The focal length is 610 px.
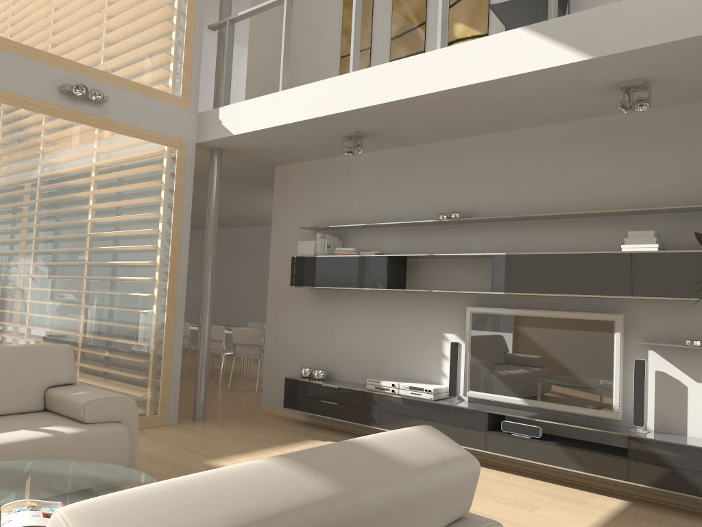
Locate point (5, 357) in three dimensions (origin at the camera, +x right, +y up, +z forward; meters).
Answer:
(-2.18, -0.59, 3.84)

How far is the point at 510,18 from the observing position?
466 centimetres

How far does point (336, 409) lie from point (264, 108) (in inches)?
109

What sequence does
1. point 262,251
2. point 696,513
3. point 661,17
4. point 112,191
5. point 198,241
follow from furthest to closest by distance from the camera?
point 198,241 → point 262,251 → point 112,191 → point 696,513 → point 661,17

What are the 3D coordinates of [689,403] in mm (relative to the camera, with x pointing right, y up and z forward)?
(2236, -927, 4018)

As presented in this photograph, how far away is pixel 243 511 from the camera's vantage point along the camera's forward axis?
1233 millimetres

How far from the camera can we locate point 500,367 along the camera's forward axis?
4.80 meters

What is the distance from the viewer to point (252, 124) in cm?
541

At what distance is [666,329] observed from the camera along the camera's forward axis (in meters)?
4.14

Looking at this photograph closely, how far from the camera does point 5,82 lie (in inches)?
182

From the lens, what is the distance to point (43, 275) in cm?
483

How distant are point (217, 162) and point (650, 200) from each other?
12.9 feet

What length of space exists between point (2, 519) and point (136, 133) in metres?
3.92

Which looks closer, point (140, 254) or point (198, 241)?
point (140, 254)

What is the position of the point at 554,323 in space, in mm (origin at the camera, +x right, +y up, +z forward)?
(1525, -449, 4546)

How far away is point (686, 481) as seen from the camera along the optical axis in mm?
3730

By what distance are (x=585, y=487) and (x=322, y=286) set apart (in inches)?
110

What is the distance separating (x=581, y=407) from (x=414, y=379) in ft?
4.92

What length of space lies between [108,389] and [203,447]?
1.04m

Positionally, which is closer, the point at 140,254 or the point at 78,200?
the point at 78,200

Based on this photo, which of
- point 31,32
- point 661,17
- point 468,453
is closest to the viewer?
point 468,453

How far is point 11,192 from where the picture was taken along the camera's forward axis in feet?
15.3

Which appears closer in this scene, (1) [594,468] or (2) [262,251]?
(1) [594,468]
